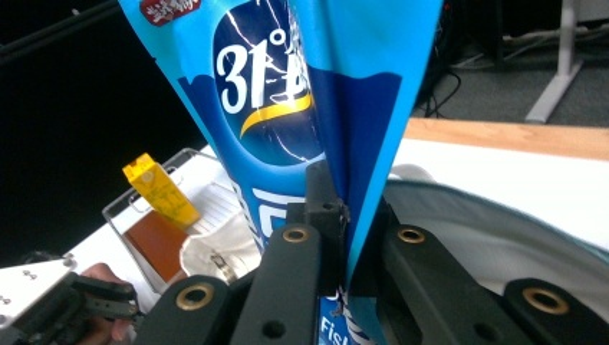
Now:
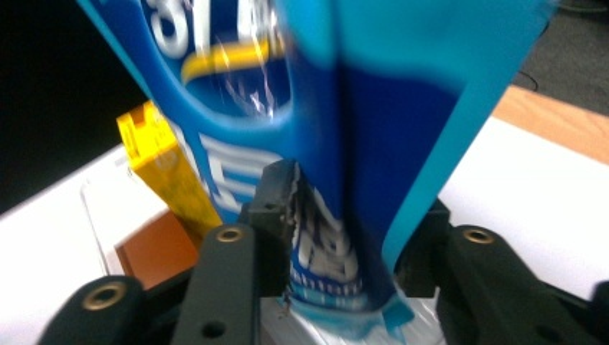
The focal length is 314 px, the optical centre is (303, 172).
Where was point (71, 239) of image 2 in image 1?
[95, 262]
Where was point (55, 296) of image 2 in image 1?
hidden
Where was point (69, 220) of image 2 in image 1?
[94, 254]
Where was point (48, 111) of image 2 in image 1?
[69, 224]
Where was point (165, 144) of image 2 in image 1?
[147, 167]
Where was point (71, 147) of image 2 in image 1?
hidden
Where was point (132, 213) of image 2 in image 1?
hidden
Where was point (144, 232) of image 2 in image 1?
[139, 222]
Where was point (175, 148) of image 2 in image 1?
[152, 169]
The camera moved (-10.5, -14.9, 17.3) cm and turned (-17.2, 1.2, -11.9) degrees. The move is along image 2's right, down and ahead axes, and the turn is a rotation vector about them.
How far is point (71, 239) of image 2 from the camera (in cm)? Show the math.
In image 1: (95, 262)
Lens distortion: small
Corrected for the turn = (95, 262) rotated by (17.2, -1.2, 11.9) degrees = (85, 122)
Parallax in y = 122 − 239 = -117 px
Pixels from centre = 122 − 172 = -50 px
Depth = (focal length × move down − pixels from centre × move ahead) ÷ parallax = (314 × (-14.9) − (-50) × 17.3) ÷ (-117) = (-4678.6 − (-865)) ÷ (-117) = -3813.6 ÷ (-117) = 32.6 cm
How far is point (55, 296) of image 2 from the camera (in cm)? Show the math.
In image 1: hidden, so can't triangulate
Depth by eye ≈ 28.6 cm
